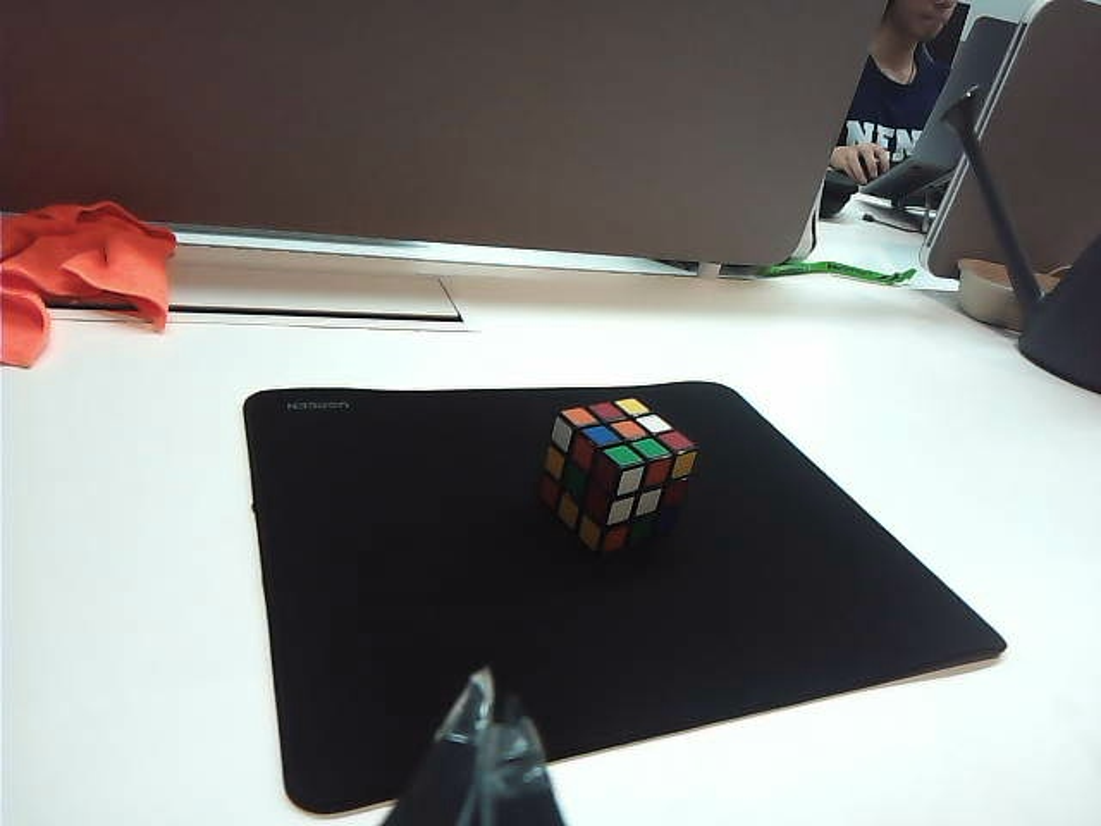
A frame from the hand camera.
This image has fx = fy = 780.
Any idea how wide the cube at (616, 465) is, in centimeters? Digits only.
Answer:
7.9
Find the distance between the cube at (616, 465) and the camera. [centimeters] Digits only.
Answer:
38.9
